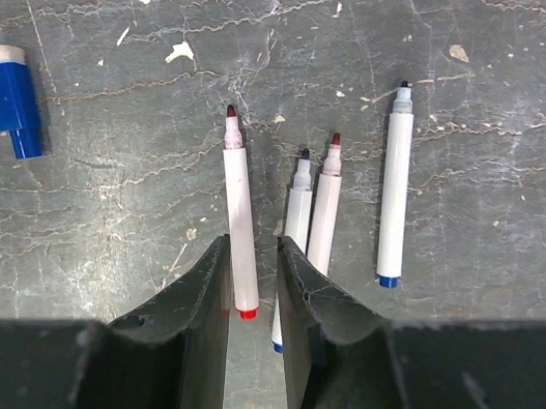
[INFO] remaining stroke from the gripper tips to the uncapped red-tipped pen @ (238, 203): 0.021 meters.
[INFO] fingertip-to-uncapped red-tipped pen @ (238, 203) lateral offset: 0.006 meters to the left.
